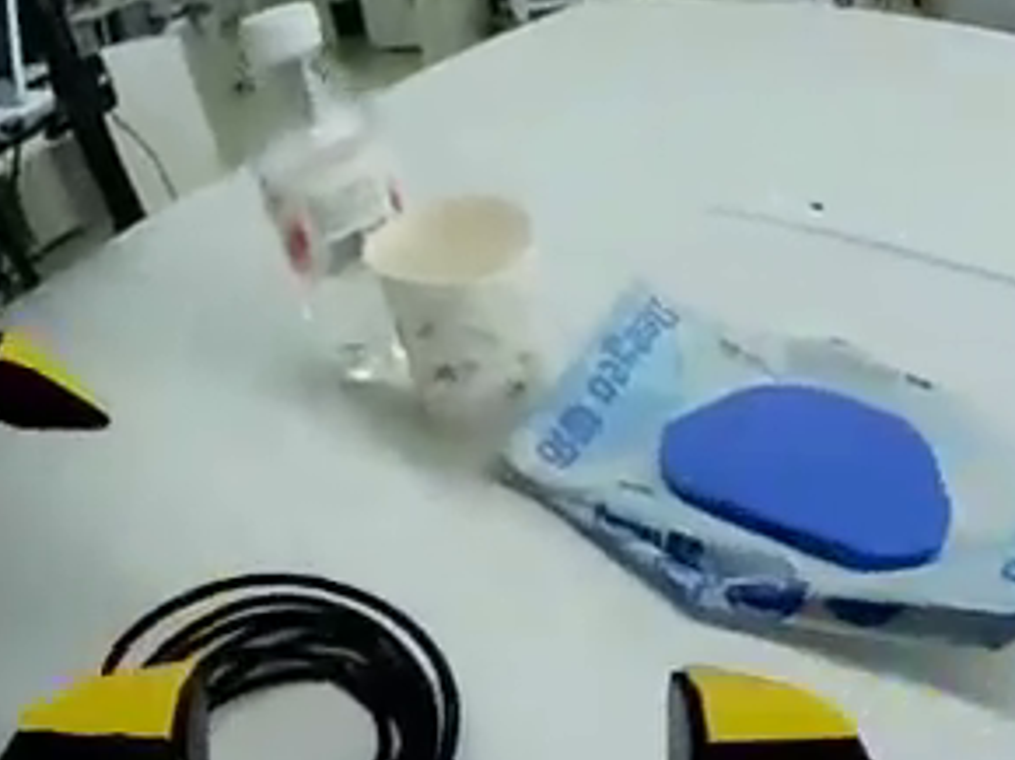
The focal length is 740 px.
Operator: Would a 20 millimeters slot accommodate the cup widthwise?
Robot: nope
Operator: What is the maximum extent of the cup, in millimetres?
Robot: roughly 93 millimeters
